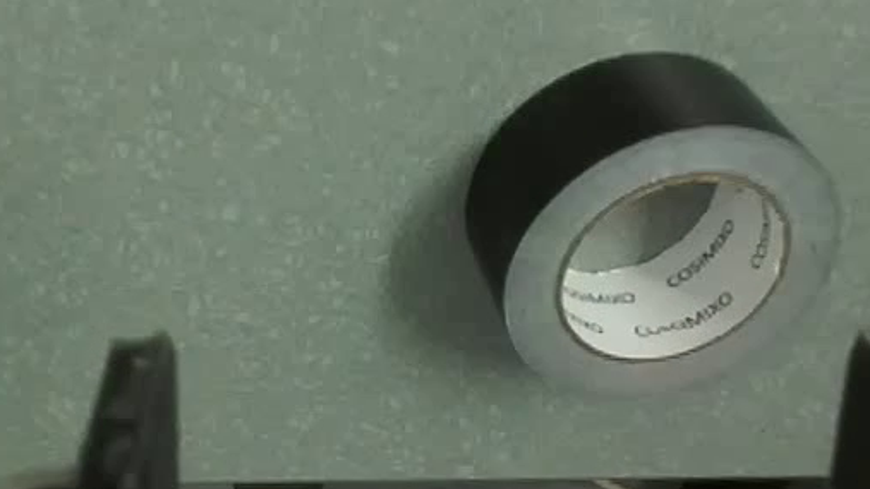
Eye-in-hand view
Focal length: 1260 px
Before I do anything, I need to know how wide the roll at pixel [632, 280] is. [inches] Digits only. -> 4.2
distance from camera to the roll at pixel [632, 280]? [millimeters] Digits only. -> 481
